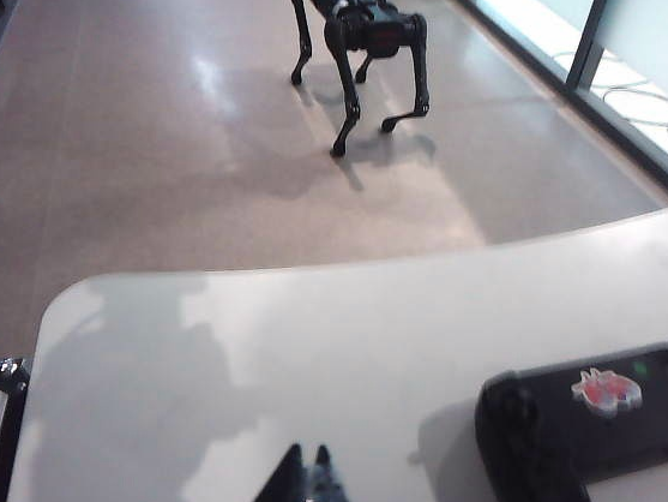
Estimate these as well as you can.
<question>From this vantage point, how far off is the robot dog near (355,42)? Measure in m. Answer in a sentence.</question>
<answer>The z-distance from the camera to the robot dog near (355,42) is 1.604m.</answer>
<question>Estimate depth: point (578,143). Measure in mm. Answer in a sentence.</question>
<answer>The camera sees point (578,143) at a depth of 1963mm.</answer>
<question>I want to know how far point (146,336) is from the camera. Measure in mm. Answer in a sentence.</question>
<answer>Relative to the camera, point (146,336) sits at a depth of 453mm.</answer>
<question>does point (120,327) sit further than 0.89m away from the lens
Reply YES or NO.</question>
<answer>NO.</answer>
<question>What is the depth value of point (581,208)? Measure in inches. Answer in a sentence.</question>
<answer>From the viewpoint of this photo, point (581,208) is 66.4in away.</answer>
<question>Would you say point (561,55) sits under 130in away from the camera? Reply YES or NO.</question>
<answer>YES.</answer>
